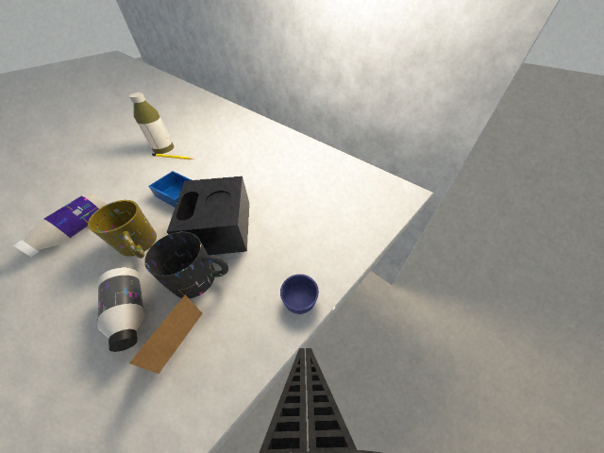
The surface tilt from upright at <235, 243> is 0°.
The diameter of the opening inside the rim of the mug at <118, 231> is 7.1 cm.
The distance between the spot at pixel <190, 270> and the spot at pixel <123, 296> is 10.2 cm.
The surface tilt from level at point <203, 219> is 0°.
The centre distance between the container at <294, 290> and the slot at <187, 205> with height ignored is 24.0 cm.
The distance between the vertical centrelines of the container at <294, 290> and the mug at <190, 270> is 18.5 cm.
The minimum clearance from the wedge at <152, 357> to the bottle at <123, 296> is 1.5 cm.
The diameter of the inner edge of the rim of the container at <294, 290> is 5.3 cm.
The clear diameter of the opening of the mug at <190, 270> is 7.5 cm.
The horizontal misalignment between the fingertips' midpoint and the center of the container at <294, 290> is 11.7 cm.
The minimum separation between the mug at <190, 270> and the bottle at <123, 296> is 3.4 cm.
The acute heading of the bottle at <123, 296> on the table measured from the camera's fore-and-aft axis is 28°.
